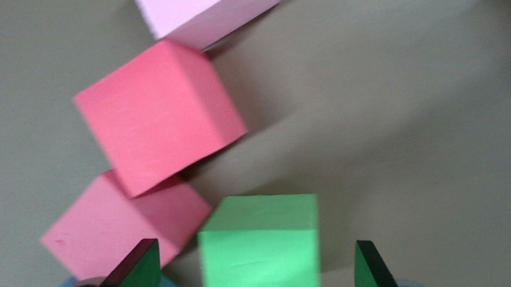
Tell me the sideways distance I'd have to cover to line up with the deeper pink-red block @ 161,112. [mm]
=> It comes to 49 mm to the left.
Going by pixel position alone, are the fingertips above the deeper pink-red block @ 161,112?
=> No.
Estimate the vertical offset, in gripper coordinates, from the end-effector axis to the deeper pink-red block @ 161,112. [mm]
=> The TCP, moving up or down in gripper coordinates to center on the deeper pink-red block @ 161,112, needs to go 72 mm up.
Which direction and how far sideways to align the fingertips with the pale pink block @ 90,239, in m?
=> Roughly 0.094 m to the left for the pale pink block @ 90,239.
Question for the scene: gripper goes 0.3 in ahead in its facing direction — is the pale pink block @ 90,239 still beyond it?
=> Yes
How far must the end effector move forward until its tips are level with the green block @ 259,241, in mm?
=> 8 mm forward.
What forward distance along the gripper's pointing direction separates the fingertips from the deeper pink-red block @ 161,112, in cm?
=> Approximately 1.0 cm.
